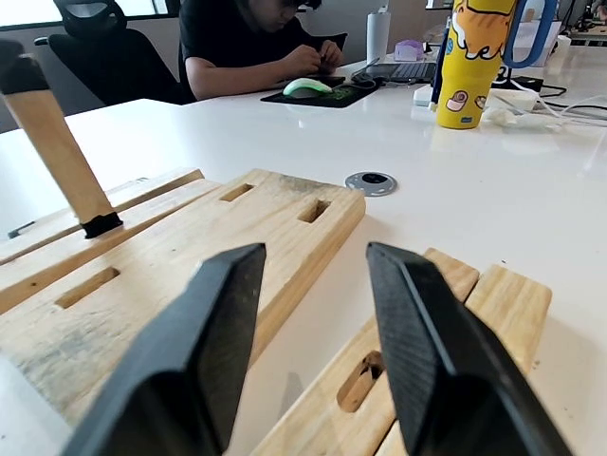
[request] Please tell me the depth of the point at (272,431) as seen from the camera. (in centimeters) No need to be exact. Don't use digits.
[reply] eleven centimetres
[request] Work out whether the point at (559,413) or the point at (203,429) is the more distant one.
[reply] the point at (559,413)
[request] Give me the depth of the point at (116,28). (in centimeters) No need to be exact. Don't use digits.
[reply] one hundred six centimetres
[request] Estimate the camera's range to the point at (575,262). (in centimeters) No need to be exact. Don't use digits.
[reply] twenty-one centimetres
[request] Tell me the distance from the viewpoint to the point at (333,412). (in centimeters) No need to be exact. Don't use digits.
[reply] twelve centimetres
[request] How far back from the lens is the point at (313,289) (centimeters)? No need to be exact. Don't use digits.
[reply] twenty centimetres
